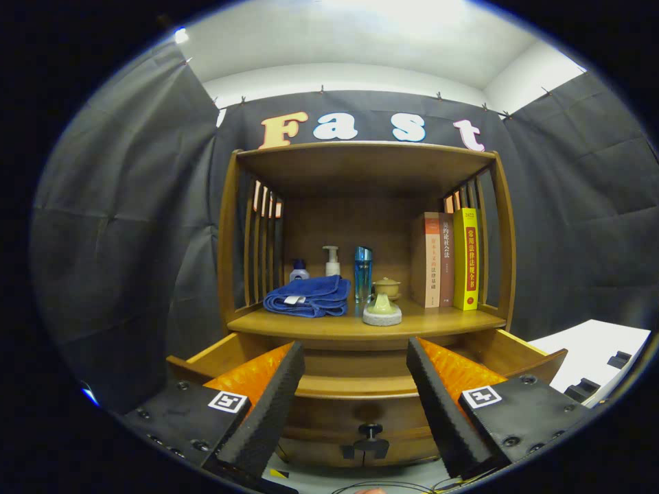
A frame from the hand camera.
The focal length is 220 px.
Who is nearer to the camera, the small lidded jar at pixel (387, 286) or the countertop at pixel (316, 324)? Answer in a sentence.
The closer one is the countertop.
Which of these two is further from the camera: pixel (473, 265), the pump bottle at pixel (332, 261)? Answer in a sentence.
The pump bottle at pixel (332, 261) is further.
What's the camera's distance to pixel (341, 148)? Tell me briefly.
Around 0.443 m.
